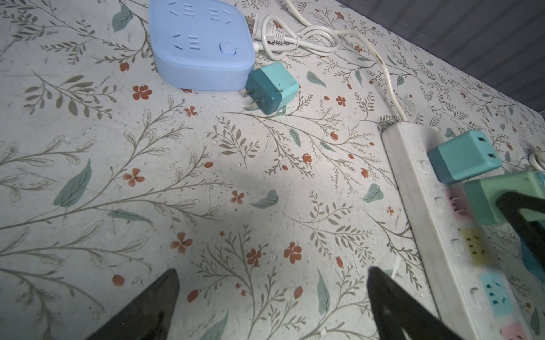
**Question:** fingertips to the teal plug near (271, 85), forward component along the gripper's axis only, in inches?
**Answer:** 6.0 inches.

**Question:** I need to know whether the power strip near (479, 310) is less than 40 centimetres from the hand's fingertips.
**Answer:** Yes.

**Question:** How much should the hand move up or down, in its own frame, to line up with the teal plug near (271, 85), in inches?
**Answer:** Up 2.8 inches.

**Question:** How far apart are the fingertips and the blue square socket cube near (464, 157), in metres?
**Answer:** 0.236 metres.

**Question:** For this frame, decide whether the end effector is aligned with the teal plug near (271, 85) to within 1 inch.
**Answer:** No.

